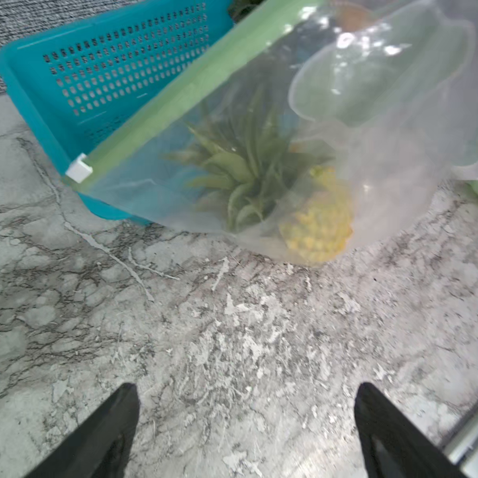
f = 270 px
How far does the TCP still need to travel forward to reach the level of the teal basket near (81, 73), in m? The teal basket near (81, 73) is 0.367 m ahead.
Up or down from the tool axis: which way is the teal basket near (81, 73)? It's up in the gripper's frame.
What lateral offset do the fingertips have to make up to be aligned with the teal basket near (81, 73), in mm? 224 mm to the left, roughly.
